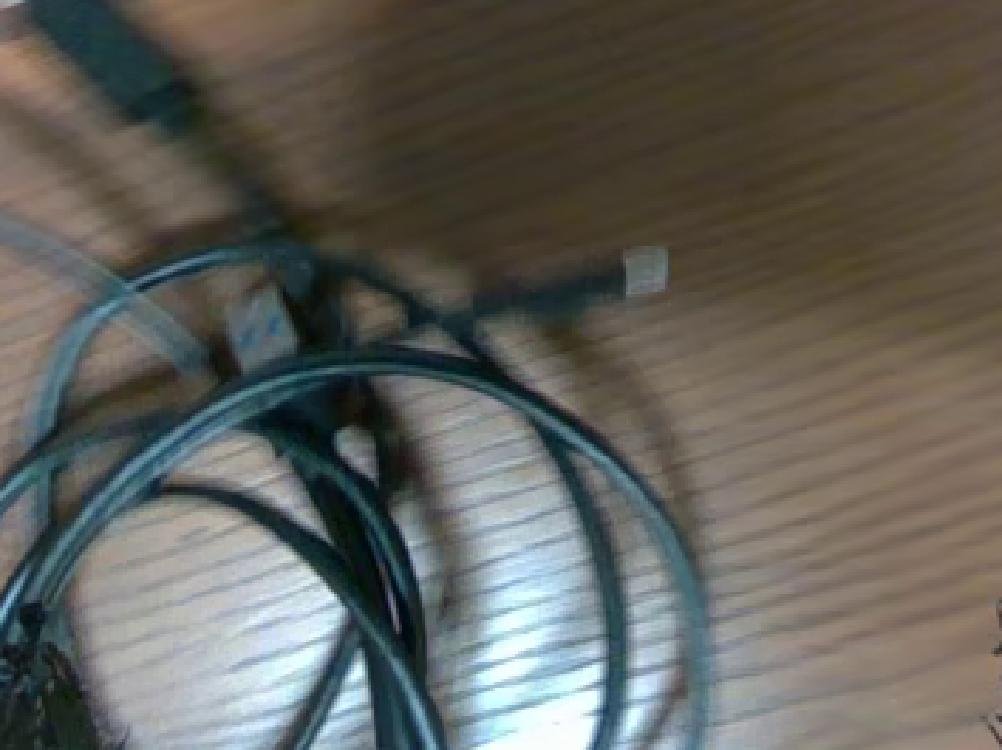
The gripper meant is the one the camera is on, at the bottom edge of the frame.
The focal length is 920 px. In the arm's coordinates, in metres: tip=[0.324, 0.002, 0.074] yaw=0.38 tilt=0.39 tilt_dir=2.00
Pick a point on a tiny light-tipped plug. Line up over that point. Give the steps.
Tiny light-tipped plug: pixel (635, 275)
Where the gripper would land: (537, 552)
Error right in the image ≈ 0.018 m
Error up in the image ≈ 0.053 m
Image right, in the arm's axes = (cos(yaw), sin(yaw)) = (cos(0.38), sin(0.38)) = (0.929, 0.371)
Image up, in the arm's axes = (-sin(yaw), cos(yaw)) = (-0.371, 0.929)
Move = error right * image right + error up * image up = 0.018 * (0.929, 0.371) + 0.053 * (-0.371, 0.929) = (-0.003, 0.056) m
New position = tip + move = (0.324, 0.002) + (-0.003, 0.056) = (0.321, 0.058) m
Length of the move = sqrt((-0.003)^2 + 0.056^2) = 0.056 m
Lined up before moving (within 0.02 m)? 0.056 >= 0.02, so no
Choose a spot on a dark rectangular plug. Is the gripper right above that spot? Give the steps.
Dark rectangular plug: pixel (100, 41)
Where the gripper would land: (537, 552)
Error right in the image ≈ -0.083 m
Error up in the image ≈ 0.097 m
Image right, in the arm's axes = (cos(yaw), sin(yaw)) = (cos(0.38), sin(0.38)) = (0.929, 0.371)
Image up, in the arm's axes = (-sin(yaw), cos(yaw)) = (-0.371, 0.929)
Move = error right * image right + error up * image up = -0.083 * (0.929, 0.371) + 0.097 * (-0.371, 0.929) = (-0.113, 0.059) m
New position = tip + move = (0.324, 0.002) + (-0.113, 0.059) = (0.211, 0.061) m
Length of the move = sqrt((-0.113)^2 + 0.059^2) = 0.127 m
Lined up (within 0.02 m)? 0.127 >= 0.02, so no
